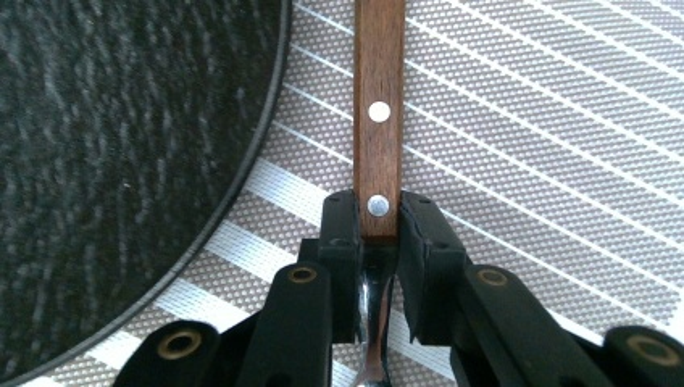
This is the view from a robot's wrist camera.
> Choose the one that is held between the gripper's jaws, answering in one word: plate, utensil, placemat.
Utensil
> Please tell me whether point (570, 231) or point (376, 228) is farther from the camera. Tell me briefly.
The more distant is point (570, 231).
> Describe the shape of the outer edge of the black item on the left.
Its outer edge is curved, like part of a circle.
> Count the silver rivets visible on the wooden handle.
Two rivets
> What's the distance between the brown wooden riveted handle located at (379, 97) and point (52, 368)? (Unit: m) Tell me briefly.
Looks like 0.105 m.
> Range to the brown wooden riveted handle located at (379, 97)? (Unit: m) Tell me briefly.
It's 0.088 m away.
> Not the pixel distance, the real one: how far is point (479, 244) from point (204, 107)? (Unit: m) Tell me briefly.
It comes to 0.093 m.
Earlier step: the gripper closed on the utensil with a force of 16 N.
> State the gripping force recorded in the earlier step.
16 N
